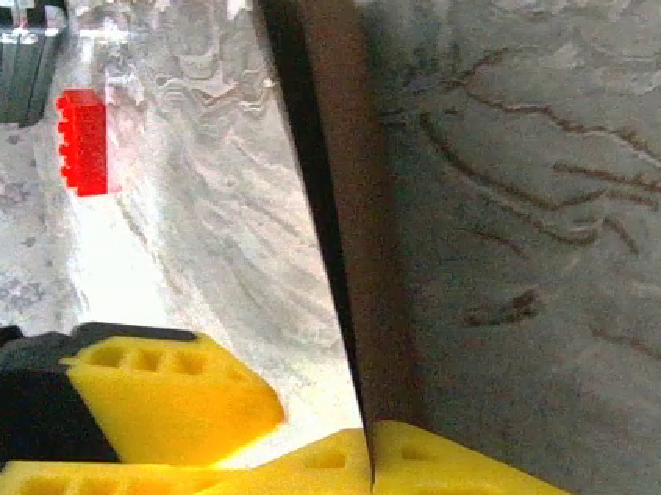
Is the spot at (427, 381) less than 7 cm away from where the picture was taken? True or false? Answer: false
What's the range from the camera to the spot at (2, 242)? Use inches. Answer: around 27.2 in
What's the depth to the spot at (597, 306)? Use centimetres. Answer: around 11.4 cm
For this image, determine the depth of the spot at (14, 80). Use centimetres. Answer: around 48.7 cm
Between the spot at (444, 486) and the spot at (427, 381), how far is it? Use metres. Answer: around 0.092 m
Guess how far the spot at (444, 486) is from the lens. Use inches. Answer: around 2.8 in
